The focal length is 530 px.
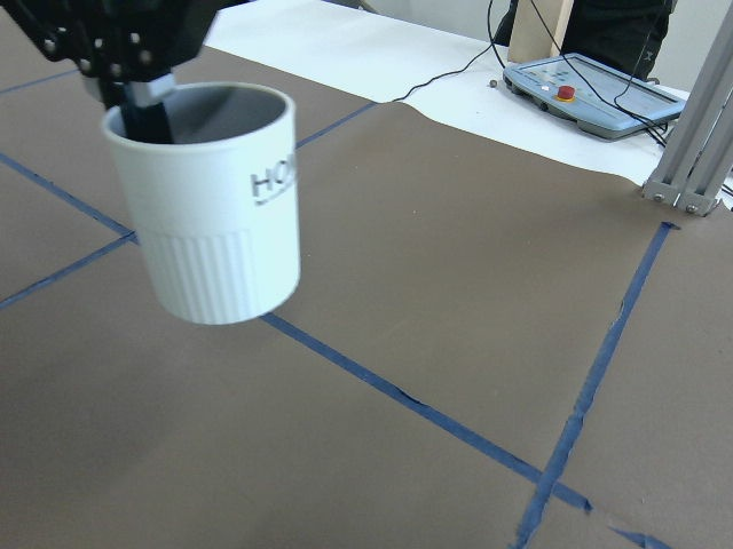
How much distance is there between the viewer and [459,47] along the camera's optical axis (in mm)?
1246

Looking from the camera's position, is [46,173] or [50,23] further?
[46,173]

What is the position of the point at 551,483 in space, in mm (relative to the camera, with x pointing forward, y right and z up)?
(322, 112, -128)

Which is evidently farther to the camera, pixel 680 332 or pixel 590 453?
pixel 680 332

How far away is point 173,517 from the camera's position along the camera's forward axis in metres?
0.296

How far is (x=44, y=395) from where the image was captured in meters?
0.353

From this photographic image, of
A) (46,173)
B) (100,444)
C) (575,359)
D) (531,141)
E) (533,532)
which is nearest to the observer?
(533,532)

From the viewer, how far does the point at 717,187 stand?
0.524 meters

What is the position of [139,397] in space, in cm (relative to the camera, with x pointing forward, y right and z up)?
(35.6, -15.4, -8.4)

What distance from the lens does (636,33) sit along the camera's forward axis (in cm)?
122.9

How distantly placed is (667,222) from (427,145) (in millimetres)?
278

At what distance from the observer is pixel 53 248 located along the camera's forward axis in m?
0.469

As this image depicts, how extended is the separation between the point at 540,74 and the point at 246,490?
98.5 centimetres

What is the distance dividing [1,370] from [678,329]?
51.1cm

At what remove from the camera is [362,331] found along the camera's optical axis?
41.2 centimetres

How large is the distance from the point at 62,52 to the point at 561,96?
0.900m

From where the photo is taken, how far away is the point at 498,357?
398 millimetres

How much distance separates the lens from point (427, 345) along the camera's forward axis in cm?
40.3

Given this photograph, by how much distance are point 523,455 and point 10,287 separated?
1.356 ft

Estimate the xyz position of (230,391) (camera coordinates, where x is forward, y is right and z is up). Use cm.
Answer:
(36.3, -9.4, -8.2)

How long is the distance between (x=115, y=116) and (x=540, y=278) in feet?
1.180

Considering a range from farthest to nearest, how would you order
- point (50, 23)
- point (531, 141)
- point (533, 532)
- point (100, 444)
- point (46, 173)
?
point (531, 141)
point (46, 173)
point (100, 444)
point (533, 532)
point (50, 23)

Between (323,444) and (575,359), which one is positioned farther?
(575,359)
